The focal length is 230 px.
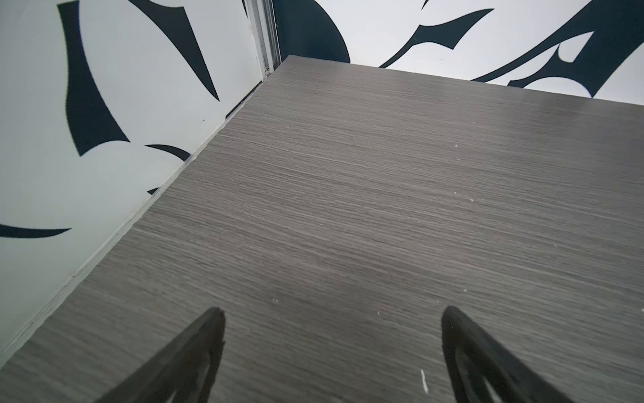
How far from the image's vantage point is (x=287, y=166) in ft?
0.797

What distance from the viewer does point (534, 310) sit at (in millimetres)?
154

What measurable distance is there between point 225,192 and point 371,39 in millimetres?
353

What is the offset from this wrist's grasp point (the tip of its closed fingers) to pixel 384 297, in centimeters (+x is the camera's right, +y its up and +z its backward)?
(4.0, -1.8, -6.5)

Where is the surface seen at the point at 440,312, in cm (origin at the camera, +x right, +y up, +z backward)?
(7.5, -7.6, -15.3)

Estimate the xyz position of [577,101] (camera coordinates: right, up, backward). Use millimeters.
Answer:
(363, 125, -328)

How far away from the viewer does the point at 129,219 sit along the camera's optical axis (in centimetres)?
26.1

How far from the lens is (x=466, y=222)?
19.7 cm

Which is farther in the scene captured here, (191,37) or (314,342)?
(191,37)

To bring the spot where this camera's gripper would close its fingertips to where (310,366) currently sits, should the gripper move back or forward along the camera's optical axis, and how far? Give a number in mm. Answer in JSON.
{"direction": "forward", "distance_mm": 41}

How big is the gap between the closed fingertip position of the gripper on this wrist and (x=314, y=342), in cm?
6.2

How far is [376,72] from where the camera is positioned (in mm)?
379

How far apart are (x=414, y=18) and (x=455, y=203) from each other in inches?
12.16

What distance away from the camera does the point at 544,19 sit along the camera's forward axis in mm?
317

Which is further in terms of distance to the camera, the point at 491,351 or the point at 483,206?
the point at 483,206

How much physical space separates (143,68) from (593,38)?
582 mm

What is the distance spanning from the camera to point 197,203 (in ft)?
0.698

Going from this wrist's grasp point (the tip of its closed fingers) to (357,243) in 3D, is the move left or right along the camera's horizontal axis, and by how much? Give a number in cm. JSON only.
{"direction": "right", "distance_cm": 2.4}

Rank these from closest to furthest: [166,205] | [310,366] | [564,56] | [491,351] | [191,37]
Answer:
[491,351], [310,366], [166,205], [191,37], [564,56]

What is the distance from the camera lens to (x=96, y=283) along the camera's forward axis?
168 mm

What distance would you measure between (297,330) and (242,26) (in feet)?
1.399

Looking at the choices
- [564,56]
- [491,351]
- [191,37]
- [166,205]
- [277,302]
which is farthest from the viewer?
[564,56]

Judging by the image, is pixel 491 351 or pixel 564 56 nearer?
pixel 491 351

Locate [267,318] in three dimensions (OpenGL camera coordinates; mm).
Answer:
(-42, -79, -151)

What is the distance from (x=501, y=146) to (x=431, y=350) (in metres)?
0.230

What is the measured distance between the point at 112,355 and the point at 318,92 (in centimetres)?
33.1

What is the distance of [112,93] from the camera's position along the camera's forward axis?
8.70 inches
